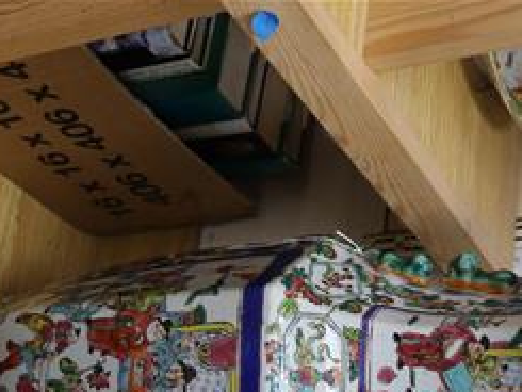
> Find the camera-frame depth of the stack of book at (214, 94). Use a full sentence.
From the viewpoint of this photo, the stack of book at (214, 94) is 172.4 centimeters away.
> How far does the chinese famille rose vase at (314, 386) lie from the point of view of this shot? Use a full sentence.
The chinese famille rose vase at (314, 386) is at a depth of 143.0 centimeters.
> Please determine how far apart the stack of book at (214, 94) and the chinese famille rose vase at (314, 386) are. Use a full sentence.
A string stretched from the stack of book at (214, 94) to the chinese famille rose vase at (314, 386) would measure 41.7 centimeters.
